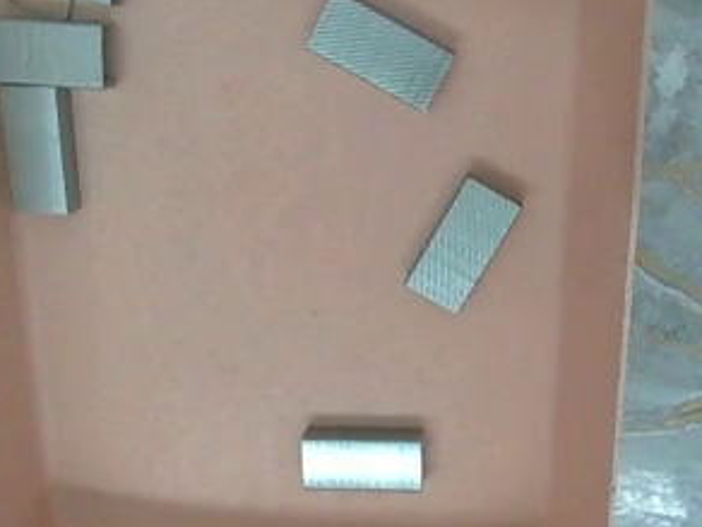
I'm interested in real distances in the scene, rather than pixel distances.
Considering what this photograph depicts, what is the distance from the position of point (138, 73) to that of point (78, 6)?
0.02 m

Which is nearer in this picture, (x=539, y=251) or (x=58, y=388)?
(x=539, y=251)

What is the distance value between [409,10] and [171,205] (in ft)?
0.20

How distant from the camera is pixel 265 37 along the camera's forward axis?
184mm

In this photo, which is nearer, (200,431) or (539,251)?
(539,251)

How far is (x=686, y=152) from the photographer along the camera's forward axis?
0.587 ft

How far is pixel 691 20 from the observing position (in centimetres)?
17.2

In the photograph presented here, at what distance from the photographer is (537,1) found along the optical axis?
0.17 m

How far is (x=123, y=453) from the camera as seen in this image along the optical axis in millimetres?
215

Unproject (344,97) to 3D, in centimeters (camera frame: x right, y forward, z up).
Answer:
(-0.1, 18.5, 3.2)

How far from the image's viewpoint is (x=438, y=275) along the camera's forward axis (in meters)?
0.19

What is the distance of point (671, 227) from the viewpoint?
0.18m

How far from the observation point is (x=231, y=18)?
18.5cm

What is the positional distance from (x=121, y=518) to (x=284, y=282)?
0.07 m

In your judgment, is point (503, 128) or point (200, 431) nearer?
point (503, 128)

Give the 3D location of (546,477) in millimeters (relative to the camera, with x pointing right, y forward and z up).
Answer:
(43, 199, -46)

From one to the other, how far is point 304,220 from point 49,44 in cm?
6.0

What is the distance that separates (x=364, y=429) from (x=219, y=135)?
69 mm

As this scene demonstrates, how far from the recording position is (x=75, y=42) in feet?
0.62

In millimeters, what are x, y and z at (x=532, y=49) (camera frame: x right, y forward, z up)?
(34, 176, 40)

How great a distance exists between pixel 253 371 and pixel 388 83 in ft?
0.23
